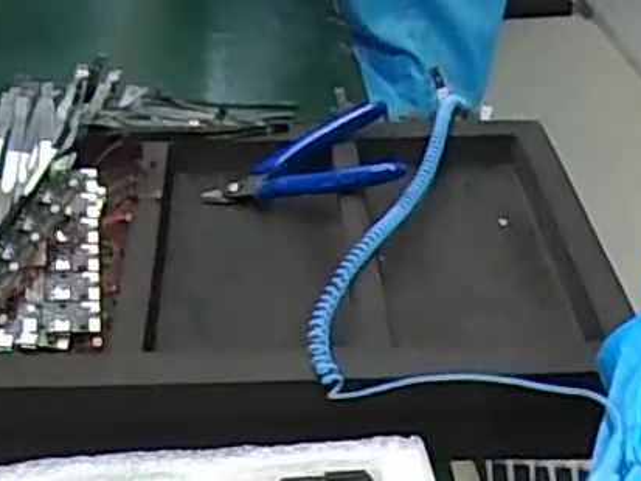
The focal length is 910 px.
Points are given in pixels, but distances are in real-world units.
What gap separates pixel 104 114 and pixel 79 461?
278 millimetres

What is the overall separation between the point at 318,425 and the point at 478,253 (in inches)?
5.75

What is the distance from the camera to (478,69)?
1.165m

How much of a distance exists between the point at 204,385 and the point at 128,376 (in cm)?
3.4

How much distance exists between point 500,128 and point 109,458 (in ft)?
1.086

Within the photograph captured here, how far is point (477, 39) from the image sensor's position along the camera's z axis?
1141mm

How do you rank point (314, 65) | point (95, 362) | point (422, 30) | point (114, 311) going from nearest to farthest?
point (95, 362)
point (114, 311)
point (314, 65)
point (422, 30)

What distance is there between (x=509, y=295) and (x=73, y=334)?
22.2cm

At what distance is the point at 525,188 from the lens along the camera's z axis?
569mm

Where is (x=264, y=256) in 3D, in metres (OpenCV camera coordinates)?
(-0.032, 0.009, 0.515)

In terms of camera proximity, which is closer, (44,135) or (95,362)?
(95,362)

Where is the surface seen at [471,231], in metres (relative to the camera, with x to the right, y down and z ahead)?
(0.087, -0.005, 0.530)

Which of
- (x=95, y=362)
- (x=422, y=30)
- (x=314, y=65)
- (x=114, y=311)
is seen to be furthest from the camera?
(x=422, y=30)

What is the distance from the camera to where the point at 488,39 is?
1.155 metres

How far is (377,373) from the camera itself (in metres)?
0.410

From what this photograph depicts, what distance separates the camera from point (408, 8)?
3.241 feet

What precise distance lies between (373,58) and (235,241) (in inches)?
19.80

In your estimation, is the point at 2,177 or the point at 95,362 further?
the point at 2,177

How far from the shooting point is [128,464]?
0.363 m

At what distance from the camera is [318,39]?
864 mm

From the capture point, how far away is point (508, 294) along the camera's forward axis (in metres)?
0.481

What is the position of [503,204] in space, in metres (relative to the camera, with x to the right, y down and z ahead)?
(0.110, -0.022, 0.553)

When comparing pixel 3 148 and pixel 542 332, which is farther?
pixel 3 148
